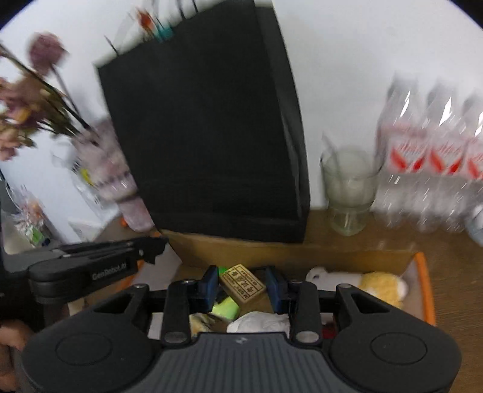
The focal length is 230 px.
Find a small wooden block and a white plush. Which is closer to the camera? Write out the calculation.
Small wooden block: at (243, 283), depth ≈ 12.9 cm
White plush: at (326, 277), depth ≈ 21.8 cm
Depths: 12.9 < 21.8
Closer to the camera: small wooden block
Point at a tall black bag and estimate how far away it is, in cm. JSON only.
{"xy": [211, 136], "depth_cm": 23.4}
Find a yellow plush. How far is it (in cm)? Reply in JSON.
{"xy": [383, 286], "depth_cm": 17.8}
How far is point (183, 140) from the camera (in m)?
0.252
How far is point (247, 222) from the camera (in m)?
0.302
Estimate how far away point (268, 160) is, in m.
0.225
